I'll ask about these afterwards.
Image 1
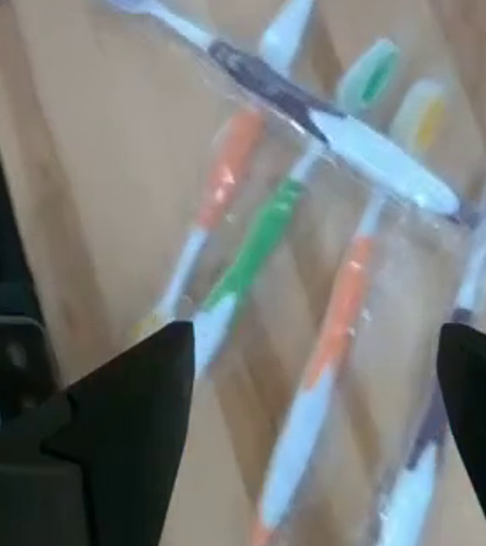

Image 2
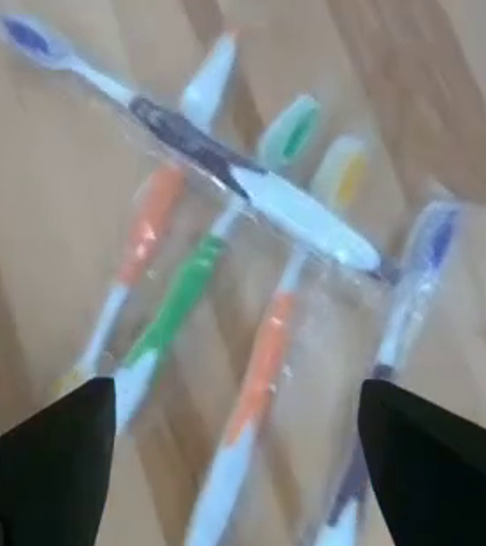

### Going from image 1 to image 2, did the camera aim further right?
yes

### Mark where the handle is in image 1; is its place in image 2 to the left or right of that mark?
left

